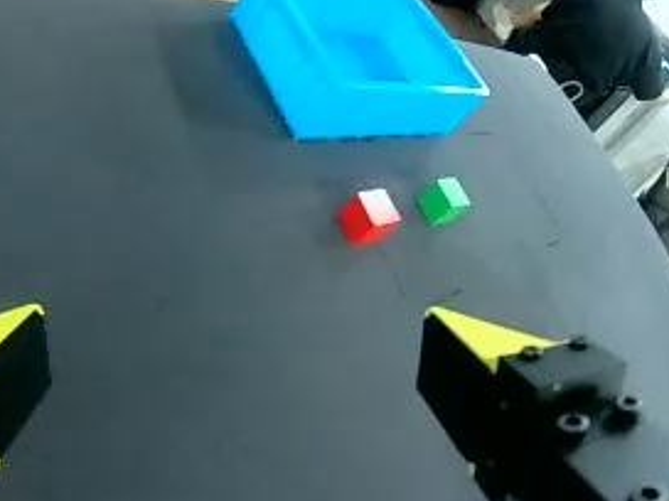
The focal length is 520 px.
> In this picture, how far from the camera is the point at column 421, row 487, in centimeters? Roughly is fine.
Roughly 31 centimeters from the viewpoint.
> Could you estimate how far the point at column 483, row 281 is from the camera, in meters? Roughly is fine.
Its depth is about 0.46 meters.
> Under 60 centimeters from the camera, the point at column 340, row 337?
yes
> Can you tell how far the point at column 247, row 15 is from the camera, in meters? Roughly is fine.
Depth: 0.43 meters.
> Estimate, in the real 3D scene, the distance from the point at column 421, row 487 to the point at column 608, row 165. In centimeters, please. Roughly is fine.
I get 75 centimeters.
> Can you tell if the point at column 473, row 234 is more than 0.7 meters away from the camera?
no
